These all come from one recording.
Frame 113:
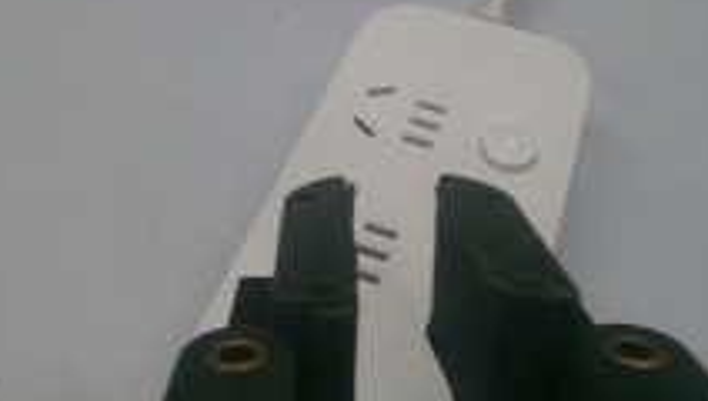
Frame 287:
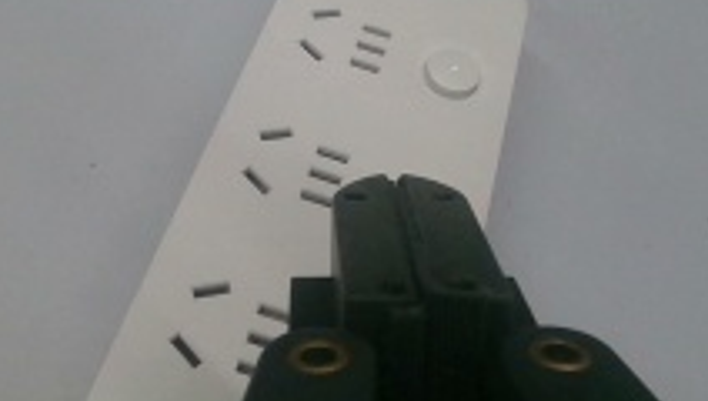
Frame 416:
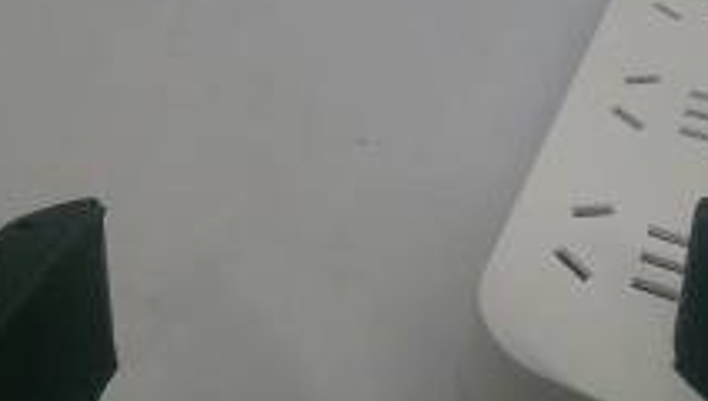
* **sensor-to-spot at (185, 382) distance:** 15 centimetres
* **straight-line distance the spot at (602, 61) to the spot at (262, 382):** 10 centimetres
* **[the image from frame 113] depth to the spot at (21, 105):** 22 centimetres
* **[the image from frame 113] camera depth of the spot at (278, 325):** 8 centimetres
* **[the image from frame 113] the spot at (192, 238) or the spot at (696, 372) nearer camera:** the spot at (696, 372)
